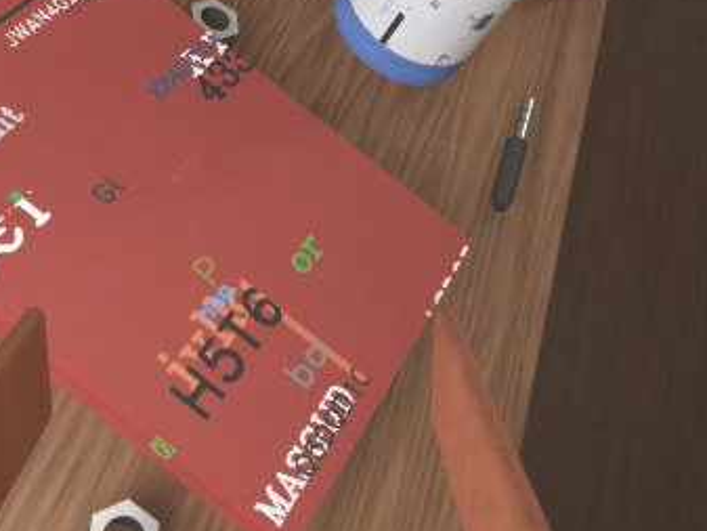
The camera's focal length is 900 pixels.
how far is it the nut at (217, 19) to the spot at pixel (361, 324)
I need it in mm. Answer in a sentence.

The estimated distance from the spot at pixel (361, 324) to the nut at (217, 19) is 146 mm.

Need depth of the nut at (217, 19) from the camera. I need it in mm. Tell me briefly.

The nut at (217, 19) is at a depth of 365 mm.

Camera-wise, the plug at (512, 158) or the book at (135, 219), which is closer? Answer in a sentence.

Of the book at (135, 219) and the plug at (512, 158), the one nearer the lens is the book.

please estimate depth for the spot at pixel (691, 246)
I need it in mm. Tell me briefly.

The depth of the spot at pixel (691, 246) is 1653 mm.

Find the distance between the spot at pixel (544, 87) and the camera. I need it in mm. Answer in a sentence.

The spot at pixel (544, 87) is at a depth of 444 mm.

